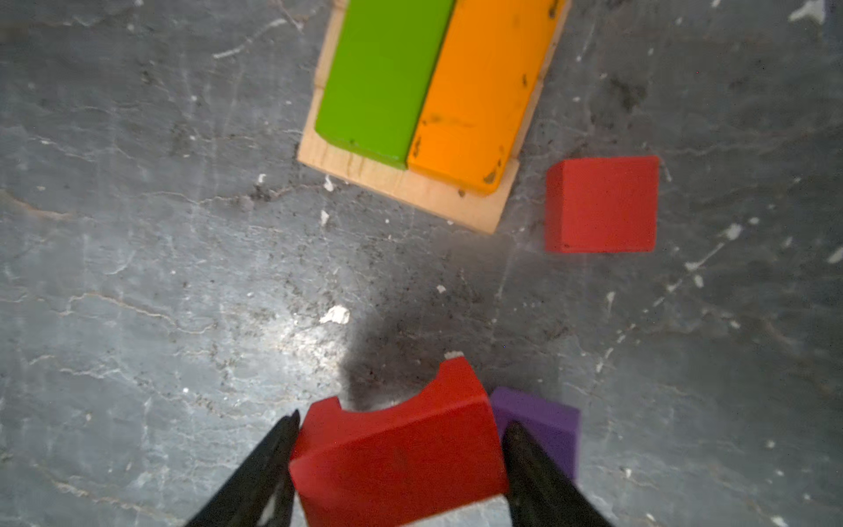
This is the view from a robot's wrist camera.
Operator: Please say which way the purple cube located at (551,421) must be moved horizontally for it to be centred in this photo.
Robot: Left
Operator: In the wrist camera image, which vertical direction is the orange bar located at (498,35) from the purple cube located at (551,421)? Reply with down or up.
Robot: Up
Operator: Given that the purple cube located at (551,421) won't move, must the green bar located at (393,31) go left or right to reach it?
Robot: Right
